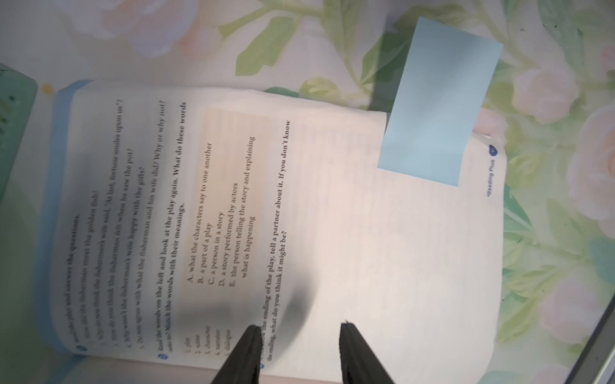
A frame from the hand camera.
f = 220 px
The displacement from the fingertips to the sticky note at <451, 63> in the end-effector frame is 3.2 inches to the right, 3.8 inches up and 2.9 inches forward.
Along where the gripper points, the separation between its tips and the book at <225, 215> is 1.8 inches.
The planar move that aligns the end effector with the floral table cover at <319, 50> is 0.4 inches to the right and 4.1 inches up.
